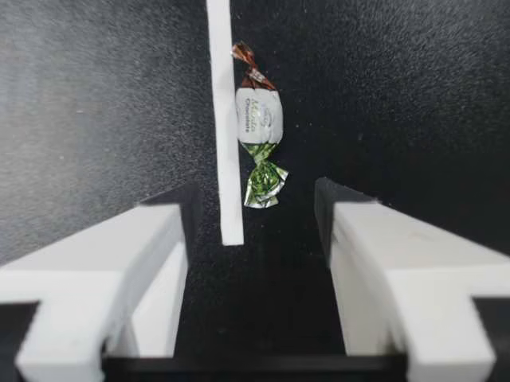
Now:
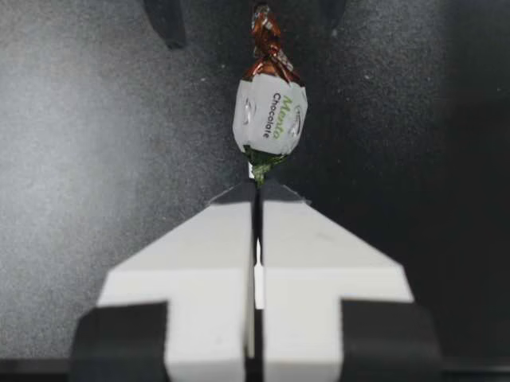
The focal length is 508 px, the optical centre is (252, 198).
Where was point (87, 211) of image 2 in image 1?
out of view
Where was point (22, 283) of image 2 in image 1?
out of view
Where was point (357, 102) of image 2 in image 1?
out of view
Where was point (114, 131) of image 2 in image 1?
out of view
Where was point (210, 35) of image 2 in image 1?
out of view
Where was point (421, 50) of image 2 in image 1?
out of view
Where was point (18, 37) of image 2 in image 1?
out of view
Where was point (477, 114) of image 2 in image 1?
out of view
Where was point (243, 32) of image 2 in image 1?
out of view
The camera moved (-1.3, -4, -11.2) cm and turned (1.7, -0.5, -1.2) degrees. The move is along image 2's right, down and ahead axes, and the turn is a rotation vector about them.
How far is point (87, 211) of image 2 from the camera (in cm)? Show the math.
In image 1: out of view, so can't triangulate
Estimated depth ≈ 33.1 cm
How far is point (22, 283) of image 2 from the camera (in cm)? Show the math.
In image 1: out of view, so can't triangulate
Estimated depth ≈ 33.0 cm
